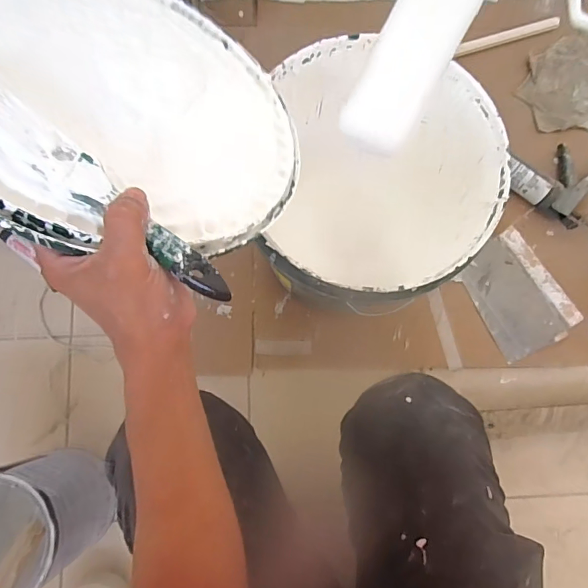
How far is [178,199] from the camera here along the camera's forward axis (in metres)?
0.332

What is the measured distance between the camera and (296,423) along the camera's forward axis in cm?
78.3

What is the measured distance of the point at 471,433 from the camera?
14.94 inches

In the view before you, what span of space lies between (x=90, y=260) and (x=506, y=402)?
29.27 inches

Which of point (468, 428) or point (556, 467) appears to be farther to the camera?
point (556, 467)

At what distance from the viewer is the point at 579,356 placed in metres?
0.786

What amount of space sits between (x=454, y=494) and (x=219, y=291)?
25.2 cm

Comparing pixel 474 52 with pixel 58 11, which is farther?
pixel 474 52

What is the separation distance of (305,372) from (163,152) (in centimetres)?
52.3

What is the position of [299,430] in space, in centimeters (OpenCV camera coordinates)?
(1.2, 24.2, 78.2)

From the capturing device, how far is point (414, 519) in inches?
14.51

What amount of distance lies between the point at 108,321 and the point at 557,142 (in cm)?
92.5

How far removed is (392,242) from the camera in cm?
70.1

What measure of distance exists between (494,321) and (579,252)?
0.216 meters

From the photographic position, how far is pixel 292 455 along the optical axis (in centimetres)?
77.6

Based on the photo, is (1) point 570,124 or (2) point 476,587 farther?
(1) point 570,124

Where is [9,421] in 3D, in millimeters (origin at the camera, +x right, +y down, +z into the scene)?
(-493, 224, 781)

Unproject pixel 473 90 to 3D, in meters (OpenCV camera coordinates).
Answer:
(0.211, -0.237, 0.525)

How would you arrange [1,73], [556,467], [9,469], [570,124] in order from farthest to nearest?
1. [570,124]
2. [556,467]
3. [9,469]
4. [1,73]

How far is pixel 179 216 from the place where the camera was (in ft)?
1.060

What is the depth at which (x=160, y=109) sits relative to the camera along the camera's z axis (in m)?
0.363

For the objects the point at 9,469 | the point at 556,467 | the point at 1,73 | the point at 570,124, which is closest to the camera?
the point at 1,73

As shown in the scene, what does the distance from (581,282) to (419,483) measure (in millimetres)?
671
